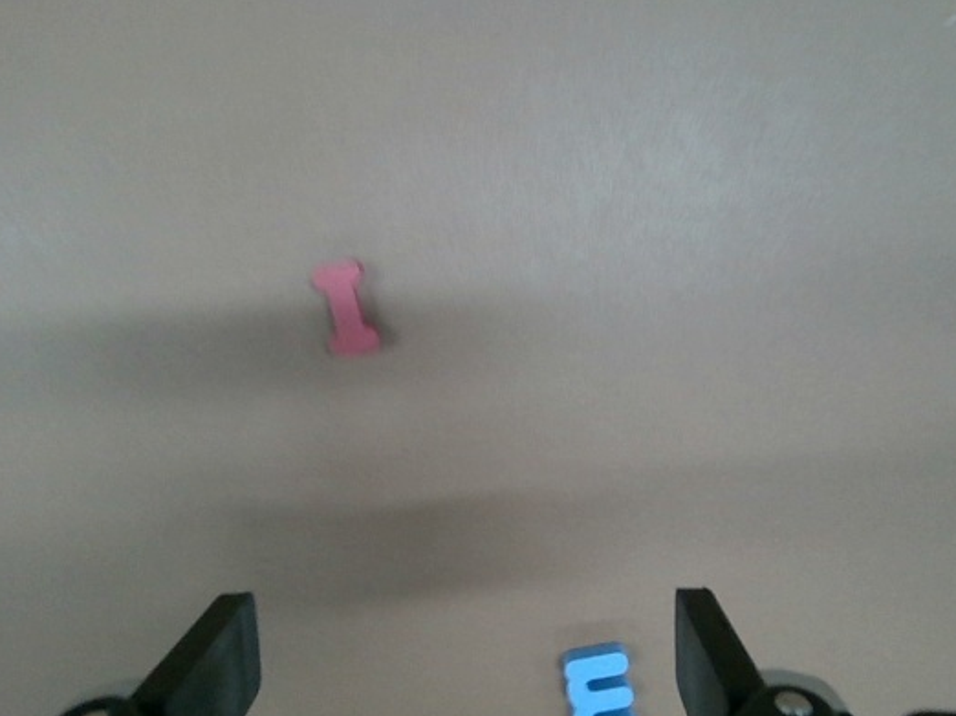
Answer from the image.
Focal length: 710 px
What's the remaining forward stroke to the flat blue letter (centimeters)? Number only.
9.8
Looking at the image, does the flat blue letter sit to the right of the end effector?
yes
